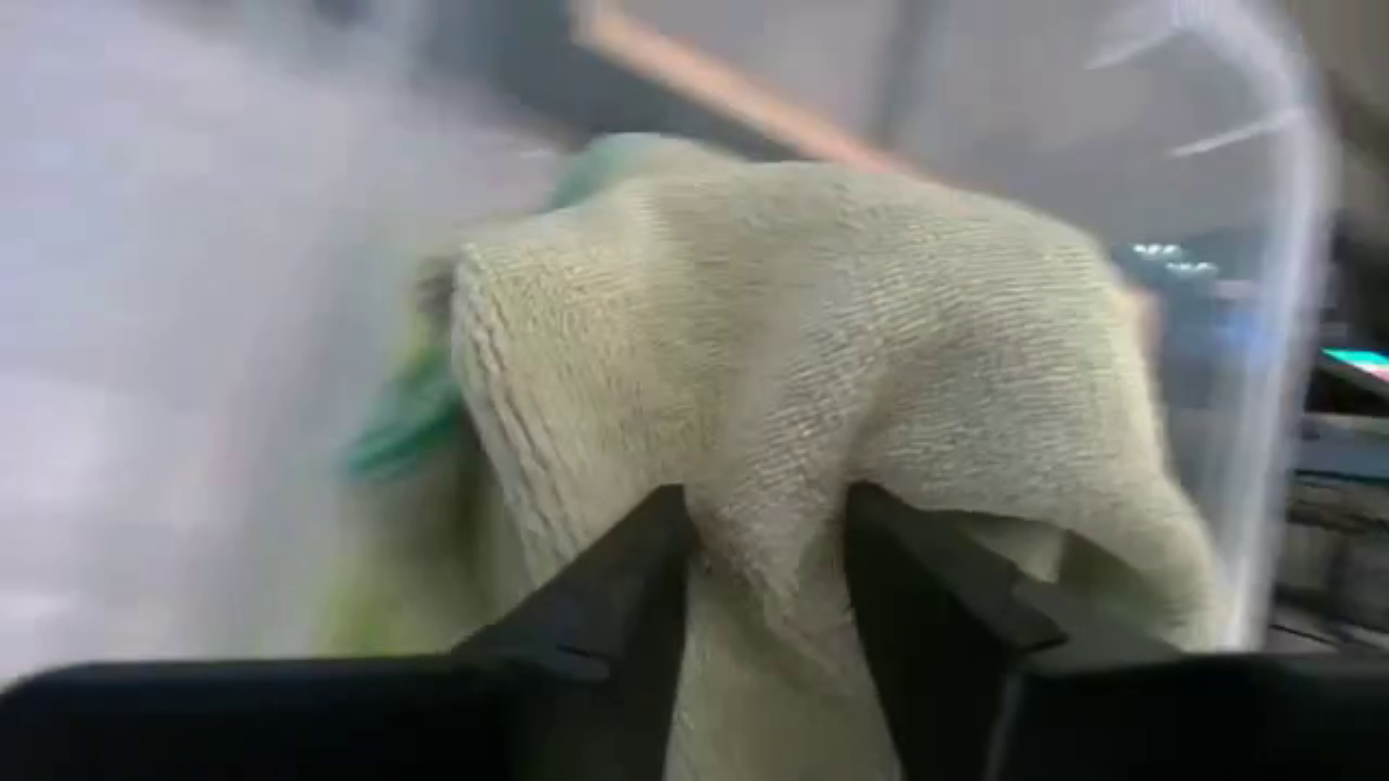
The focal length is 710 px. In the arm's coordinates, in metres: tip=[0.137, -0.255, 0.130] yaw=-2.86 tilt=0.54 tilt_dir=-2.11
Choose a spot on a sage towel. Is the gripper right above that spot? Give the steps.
Sage towel: pixel (869, 372)
Where the gripper would land: (771, 512)
Gap right in the picture ≈ 0.010 m
Gap up in the picture ≈ 0.021 m
Picture right, in the arm's axes = (cos(yaw), sin(yaw)) = (cos(-2.86), sin(-2.86)) = (-0.961, -0.278)
Picture up, in the arm's axes = (-sin(yaw), cos(yaw)) = (0.278, -0.961)
Move = gap right × picture right + gap up × picture up = 0.010 × (-0.961, -0.278) + 0.021 × (0.278, -0.961) = (-0.004, -0.023) m
Goal = tip + move = (0.137, -0.255) + (-0.004, -0.023) = (0.133, -0.278) m
Length of the move = √((-0.004)² + (-0.023)²) = 0.023 m
Lined up (within 0.02 m)? 0.023 ≥ 0.02, so no
